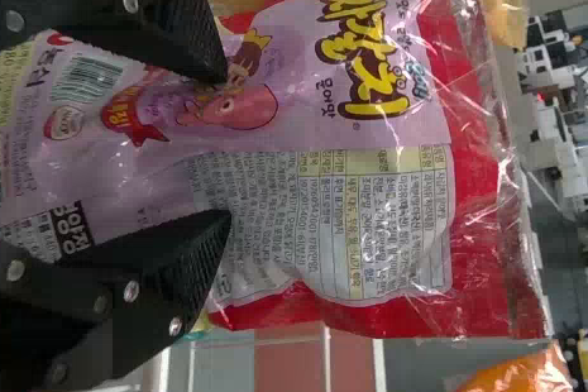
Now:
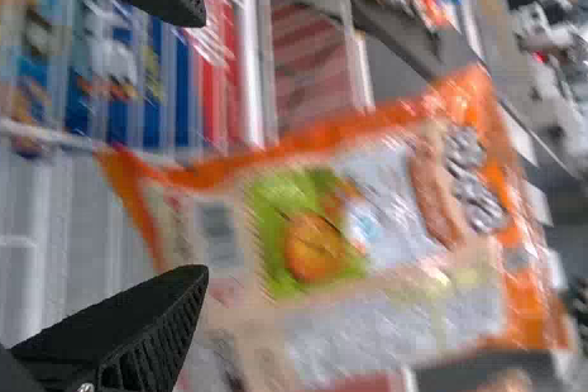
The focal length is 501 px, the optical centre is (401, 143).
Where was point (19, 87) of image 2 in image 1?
out of view
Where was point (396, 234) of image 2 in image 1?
out of view
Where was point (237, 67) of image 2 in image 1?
hidden
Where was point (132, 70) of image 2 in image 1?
out of view
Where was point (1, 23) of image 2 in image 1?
out of view
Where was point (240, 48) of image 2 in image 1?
hidden
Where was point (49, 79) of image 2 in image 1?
out of view
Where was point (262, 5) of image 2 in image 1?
hidden
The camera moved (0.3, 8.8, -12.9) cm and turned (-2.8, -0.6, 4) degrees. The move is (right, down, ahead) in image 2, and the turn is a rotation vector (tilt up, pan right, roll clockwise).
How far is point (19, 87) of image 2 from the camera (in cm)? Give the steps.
Match in image 1: out of view, so can't triangulate
Estimated depth: about 33.7 cm
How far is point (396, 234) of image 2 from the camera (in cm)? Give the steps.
Match in image 1: out of view, so can't triangulate
Estimated depth: about 24.6 cm
